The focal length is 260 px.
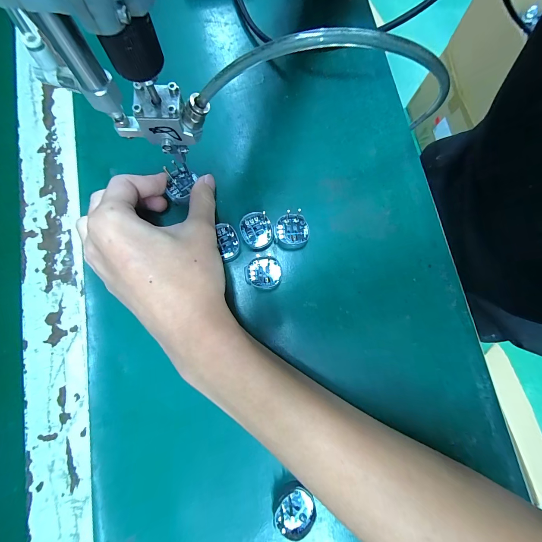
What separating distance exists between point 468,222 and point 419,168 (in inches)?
6.33

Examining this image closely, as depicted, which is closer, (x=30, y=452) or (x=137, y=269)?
(x=137, y=269)

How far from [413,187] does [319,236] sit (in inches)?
3.61

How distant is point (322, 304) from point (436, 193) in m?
0.28

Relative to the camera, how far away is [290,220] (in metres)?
0.21

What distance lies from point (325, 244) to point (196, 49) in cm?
21.8

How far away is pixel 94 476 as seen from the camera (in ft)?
0.57

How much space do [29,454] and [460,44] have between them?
88.4cm

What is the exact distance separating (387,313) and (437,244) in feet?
0.23

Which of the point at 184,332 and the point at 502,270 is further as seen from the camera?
the point at 502,270

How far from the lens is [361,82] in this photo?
243mm

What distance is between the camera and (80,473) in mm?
181

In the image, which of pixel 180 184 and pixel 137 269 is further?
pixel 180 184

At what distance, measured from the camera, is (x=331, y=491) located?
0.14m

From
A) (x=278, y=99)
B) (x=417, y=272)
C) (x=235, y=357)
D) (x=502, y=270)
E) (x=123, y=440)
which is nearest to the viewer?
(x=235, y=357)

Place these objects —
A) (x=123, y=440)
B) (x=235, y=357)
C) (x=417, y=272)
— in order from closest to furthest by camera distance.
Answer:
(x=235, y=357) → (x=123, y=440) → (x=417, y=272)

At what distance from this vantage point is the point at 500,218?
30.3 cm

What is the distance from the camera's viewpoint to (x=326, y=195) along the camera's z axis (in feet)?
0.72

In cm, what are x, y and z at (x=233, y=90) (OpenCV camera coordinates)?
(-3.5, -16.6, 23.9)

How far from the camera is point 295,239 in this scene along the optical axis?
20.6cm

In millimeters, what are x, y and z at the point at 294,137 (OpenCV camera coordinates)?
(21, -119, 234)

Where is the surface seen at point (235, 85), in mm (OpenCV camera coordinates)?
(-32, -171, 240)

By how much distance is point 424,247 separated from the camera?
213 mm
